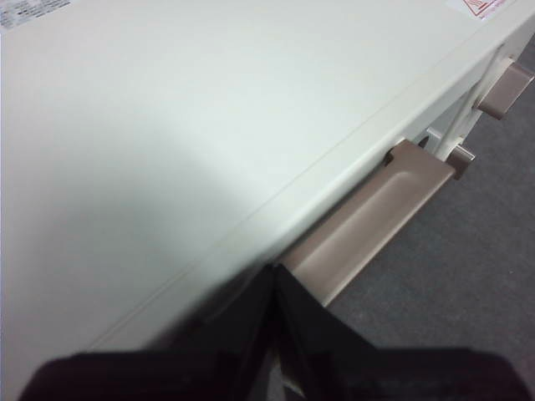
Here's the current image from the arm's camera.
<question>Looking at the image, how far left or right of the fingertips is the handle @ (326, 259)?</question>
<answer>Right 19 mm</answer>
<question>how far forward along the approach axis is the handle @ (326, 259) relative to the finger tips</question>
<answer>Roughly 21 mm</answer>
